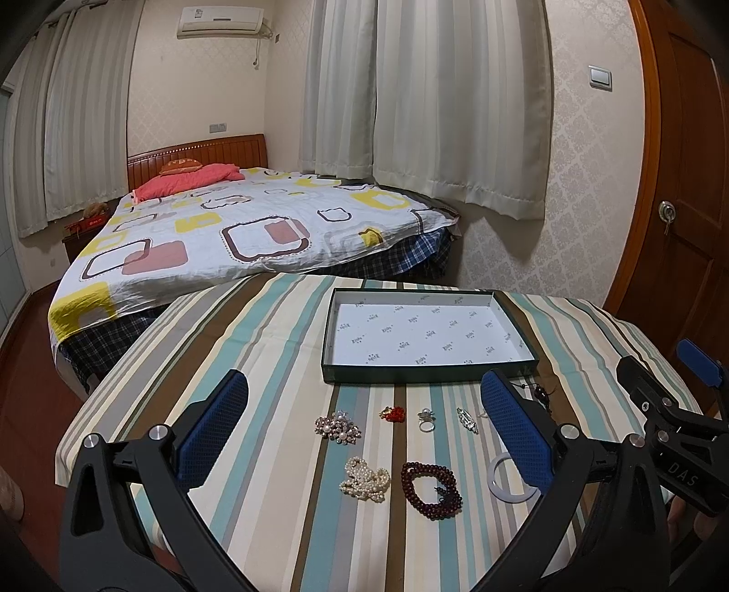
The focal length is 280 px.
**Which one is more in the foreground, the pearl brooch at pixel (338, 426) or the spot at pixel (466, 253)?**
The pearl brooch at pixel (338, 426)

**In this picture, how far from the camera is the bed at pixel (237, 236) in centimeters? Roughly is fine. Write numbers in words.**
Seventy-six centimetres

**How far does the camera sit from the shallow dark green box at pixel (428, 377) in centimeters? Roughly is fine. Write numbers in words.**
Thirty-seven centimetres

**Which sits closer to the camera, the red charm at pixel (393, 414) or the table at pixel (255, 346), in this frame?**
The red charm

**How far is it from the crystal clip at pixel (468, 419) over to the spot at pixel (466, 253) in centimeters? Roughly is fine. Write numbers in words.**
Ninety-nine centimetres

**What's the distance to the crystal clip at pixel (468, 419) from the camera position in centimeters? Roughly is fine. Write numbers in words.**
Thirty-two centimetres

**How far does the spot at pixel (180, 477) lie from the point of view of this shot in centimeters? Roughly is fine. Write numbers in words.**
Five centimetres

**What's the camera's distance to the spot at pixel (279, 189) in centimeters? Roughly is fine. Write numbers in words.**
One hundred thirty-nine centimetres

